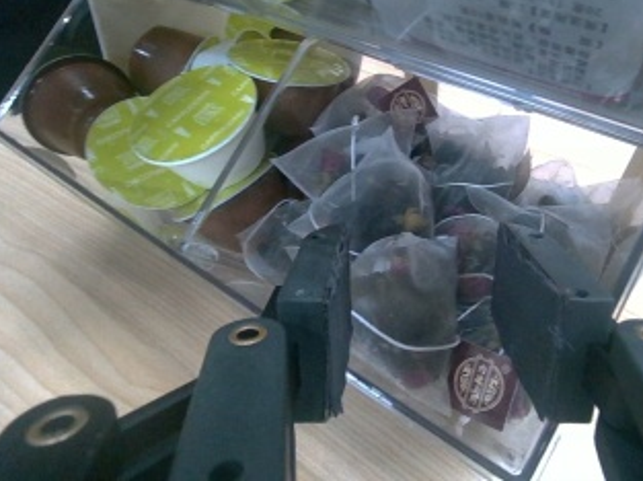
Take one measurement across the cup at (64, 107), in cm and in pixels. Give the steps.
Physical size ≈ 4.9 cm
Opposite edges: (37, 141), (104, 60)
Apparent size = √((104 − 37)² + (141 − 60)²) = 105 px
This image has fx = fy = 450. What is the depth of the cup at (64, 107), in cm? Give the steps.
Depth = focal length × physical size / apparent size = 450 × 4.9 / 105 = 21.0 cm
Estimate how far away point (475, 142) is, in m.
0.18
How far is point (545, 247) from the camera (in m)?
0.09
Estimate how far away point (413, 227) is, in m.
0.16
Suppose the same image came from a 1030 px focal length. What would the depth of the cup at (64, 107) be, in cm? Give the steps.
Depth = focal length × physical size / apparent size = 1030 × 4.9 / 105 = 48.1 cm
